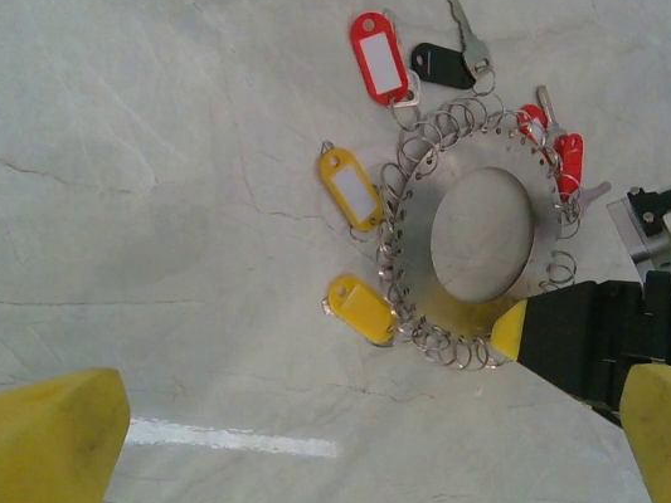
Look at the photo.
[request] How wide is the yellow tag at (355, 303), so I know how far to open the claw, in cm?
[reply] 2.2
